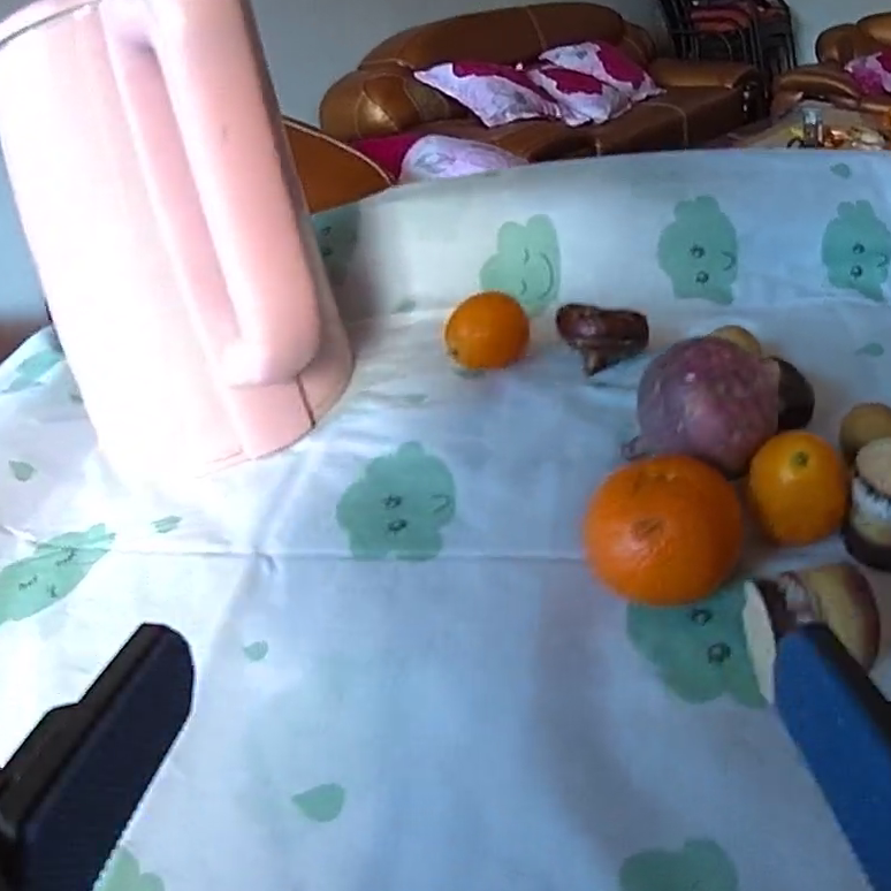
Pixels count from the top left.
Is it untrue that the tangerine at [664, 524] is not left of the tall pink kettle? no
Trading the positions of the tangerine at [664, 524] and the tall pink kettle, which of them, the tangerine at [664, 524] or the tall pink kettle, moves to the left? the tangerine
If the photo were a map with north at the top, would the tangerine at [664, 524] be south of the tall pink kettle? yes
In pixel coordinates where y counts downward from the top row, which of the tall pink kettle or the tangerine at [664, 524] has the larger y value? the tangerine
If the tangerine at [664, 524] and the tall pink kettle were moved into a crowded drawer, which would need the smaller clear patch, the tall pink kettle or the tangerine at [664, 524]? the tangerine
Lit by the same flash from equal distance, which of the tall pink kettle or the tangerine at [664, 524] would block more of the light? the tall pink kettle
